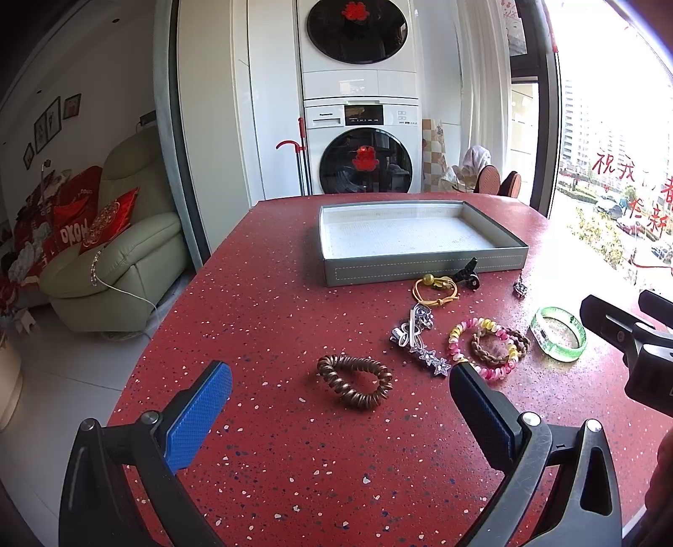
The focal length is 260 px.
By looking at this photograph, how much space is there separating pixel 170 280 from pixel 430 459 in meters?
1.252

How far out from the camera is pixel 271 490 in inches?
4.93

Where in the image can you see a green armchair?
(114,261)

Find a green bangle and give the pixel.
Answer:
(560, 333)

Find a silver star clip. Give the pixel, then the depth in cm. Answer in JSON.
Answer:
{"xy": [417, 341], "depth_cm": 21.3}

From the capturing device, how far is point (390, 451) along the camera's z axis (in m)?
0.146

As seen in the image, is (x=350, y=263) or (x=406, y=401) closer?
(x=406, y=401)

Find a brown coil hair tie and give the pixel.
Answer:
(356, 381)

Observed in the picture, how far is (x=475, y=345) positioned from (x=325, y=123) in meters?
1.261

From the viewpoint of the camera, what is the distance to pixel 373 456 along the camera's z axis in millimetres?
144

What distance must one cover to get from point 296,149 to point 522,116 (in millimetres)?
1226

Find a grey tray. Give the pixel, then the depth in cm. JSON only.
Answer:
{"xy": [421, 269], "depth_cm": 29.9}

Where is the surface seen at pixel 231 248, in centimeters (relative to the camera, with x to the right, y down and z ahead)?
(-19.1, -6.9, 42.8)

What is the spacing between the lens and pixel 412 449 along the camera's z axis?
14.5 centimetres

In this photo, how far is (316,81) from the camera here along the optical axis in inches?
38.27

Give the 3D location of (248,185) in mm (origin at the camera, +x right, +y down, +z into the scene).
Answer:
(-395, -446, 1021)

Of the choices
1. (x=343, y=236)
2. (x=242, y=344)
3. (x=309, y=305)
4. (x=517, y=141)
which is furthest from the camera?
(x=517, y=141)

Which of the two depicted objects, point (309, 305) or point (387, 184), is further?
point (387, 184)

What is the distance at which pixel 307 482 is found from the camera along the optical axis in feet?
0.428

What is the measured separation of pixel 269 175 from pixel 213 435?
1.345m

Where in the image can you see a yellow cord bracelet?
(435,290)

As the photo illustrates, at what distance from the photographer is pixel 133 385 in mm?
188

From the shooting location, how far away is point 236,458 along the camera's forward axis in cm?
14.4
